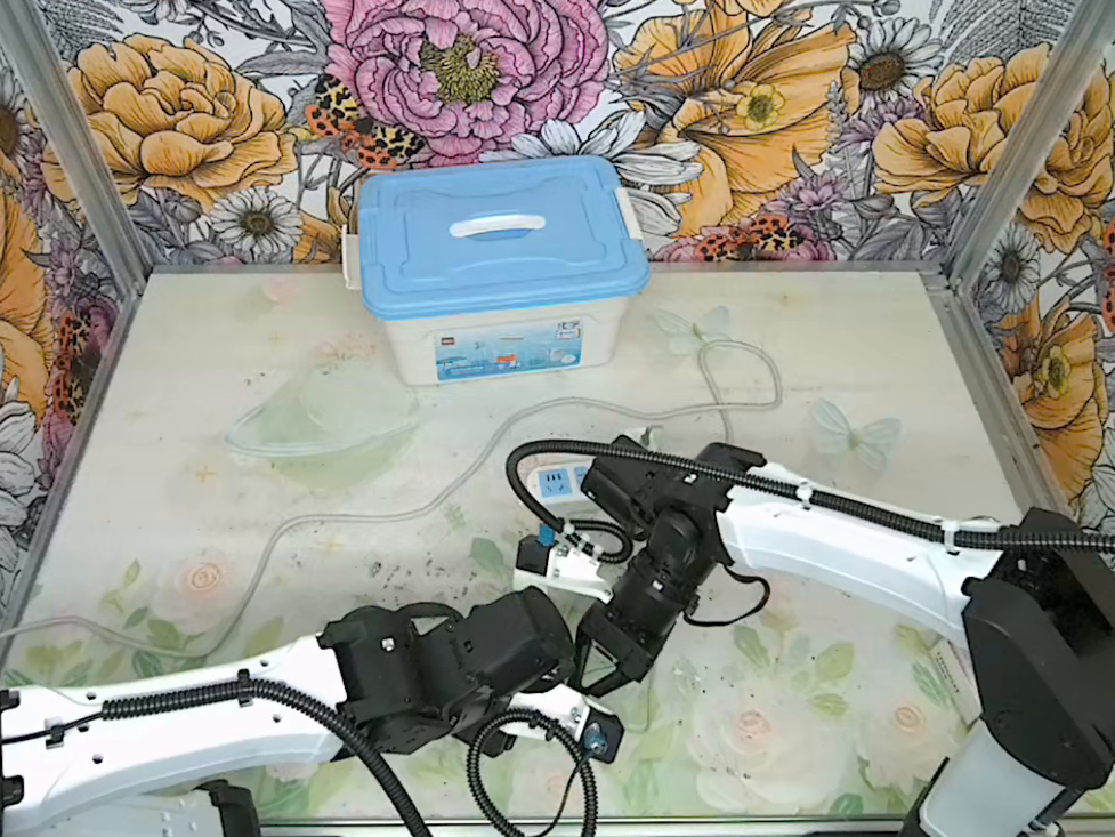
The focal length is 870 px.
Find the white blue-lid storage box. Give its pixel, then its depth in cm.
(474, 270), 99.9 cm
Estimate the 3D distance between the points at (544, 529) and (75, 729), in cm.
40.2
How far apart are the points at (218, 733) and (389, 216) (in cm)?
68.9
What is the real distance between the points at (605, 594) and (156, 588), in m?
0.510
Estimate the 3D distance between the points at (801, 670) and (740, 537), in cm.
36.3
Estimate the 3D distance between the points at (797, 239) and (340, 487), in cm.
73.3
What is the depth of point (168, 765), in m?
0.466
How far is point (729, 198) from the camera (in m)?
1.196
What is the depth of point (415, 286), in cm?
97.4
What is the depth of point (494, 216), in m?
1.042
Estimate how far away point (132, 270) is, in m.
1.243
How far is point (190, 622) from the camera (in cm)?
91.0
